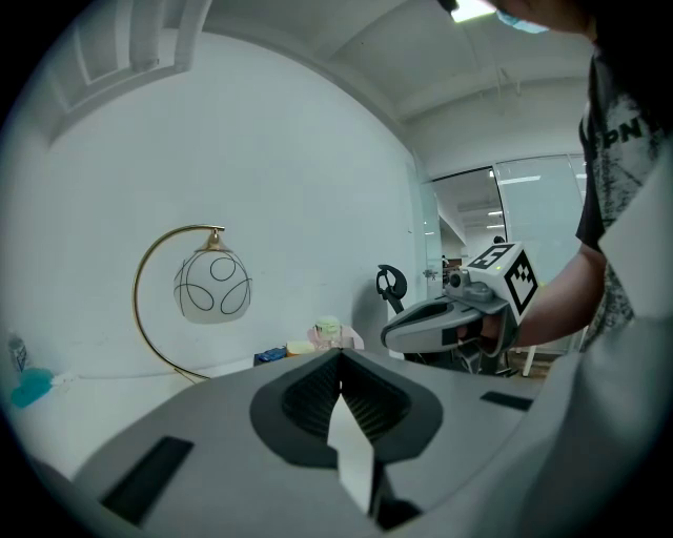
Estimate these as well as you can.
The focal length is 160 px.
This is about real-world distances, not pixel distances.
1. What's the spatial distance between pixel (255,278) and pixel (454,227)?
approx. 5.08 m
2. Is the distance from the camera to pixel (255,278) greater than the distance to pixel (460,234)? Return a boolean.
false
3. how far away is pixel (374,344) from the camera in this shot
approx. 1.01 m
